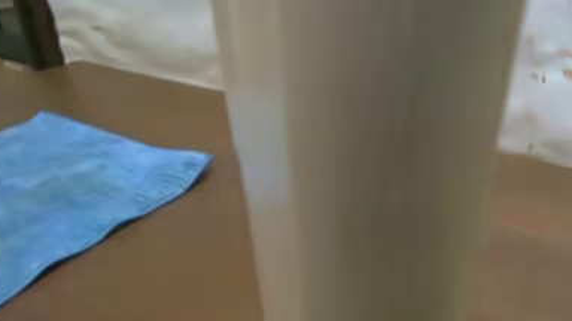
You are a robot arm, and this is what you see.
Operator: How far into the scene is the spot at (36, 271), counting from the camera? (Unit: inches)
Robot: about 15.5 in
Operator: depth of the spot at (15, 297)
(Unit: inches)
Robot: about 14.7 in
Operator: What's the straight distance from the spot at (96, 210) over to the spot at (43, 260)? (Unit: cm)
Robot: about 7.4 cm
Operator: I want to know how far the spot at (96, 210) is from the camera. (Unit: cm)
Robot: about 46.7 cm
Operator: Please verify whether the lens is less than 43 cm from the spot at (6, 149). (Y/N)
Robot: N
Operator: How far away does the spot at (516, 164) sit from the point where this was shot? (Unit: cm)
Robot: about 49.0 cm
